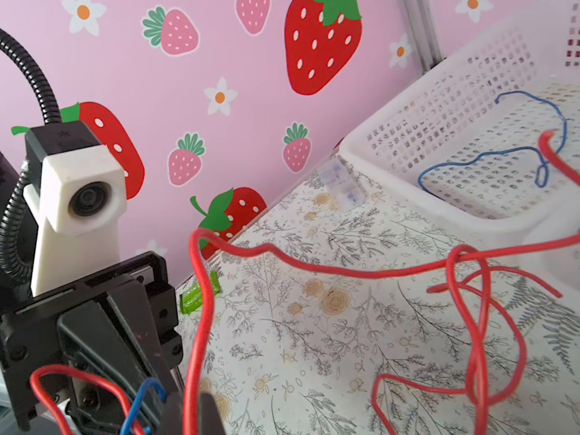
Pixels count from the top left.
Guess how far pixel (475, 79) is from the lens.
60.4 centimetres.

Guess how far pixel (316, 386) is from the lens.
44.4 centimetres.

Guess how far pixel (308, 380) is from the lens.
45.3 centimetres.

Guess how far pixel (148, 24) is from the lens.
54.4 centimetres.

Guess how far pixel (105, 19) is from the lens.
50.8 centimetres.

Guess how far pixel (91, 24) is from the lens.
49.9 centimetres.

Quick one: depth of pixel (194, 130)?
64.6 centimetres.

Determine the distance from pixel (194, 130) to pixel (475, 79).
42.8 centimetres.

